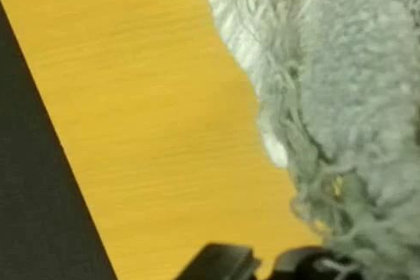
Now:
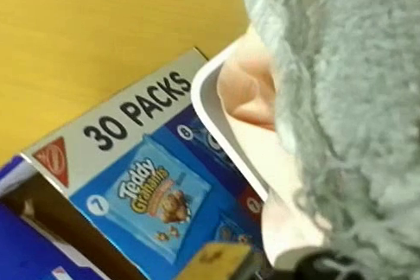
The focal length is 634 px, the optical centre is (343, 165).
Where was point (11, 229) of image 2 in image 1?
out of view
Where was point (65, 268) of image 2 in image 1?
out of view
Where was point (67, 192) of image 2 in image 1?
out of view
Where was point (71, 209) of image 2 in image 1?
out of view
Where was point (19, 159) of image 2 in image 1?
out of view
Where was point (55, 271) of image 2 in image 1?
out of view
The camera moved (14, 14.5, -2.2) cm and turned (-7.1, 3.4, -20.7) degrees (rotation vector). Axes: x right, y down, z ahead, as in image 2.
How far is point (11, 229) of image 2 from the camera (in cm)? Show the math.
Same point in image 1: out of view, so can't triangulate
Depth ≈ 48.9 cm
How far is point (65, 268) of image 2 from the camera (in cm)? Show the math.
Same point in image 1: out of view, so can't triangulate
Depth ≈ 49.9 cm
